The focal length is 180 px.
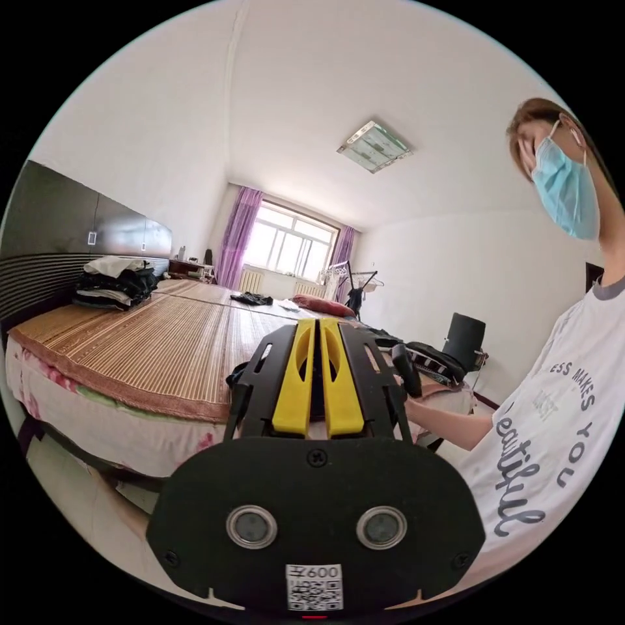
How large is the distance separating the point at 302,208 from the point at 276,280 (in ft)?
8.79

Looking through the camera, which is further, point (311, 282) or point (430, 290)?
point (311, 282)

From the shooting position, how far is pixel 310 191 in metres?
4.55

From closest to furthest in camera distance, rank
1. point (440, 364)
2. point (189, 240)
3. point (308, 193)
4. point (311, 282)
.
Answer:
point (440, 364)
point (189, 240)
point (308, 193)
point (311, 282)

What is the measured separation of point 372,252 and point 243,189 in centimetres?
481.2

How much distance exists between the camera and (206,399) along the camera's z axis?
493 mm

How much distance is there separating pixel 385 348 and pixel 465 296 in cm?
281.6

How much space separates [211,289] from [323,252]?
5.01 m

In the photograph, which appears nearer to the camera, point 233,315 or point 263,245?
point 233,315

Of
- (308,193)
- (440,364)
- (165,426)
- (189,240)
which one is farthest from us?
(308,193)

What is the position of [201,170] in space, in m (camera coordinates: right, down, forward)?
(-2.244, -2.895, 2.492)

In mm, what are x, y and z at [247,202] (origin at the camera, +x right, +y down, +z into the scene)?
(-2206, -3753, 5072)

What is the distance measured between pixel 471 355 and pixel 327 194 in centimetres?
522.1

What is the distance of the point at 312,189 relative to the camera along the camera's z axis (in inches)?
175.02

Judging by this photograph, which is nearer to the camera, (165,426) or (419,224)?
(165,426)

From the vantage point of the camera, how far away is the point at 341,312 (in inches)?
110.79

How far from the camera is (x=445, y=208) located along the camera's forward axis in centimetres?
312.4

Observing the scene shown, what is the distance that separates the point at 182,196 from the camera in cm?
226.4

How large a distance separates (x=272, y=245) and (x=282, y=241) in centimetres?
36.7

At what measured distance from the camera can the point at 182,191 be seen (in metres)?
2.19

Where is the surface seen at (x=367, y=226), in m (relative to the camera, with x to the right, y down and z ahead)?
(1.806, -3.198, 5.798)

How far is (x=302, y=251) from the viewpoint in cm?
626.0

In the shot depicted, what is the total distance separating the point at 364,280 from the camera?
4.98 m
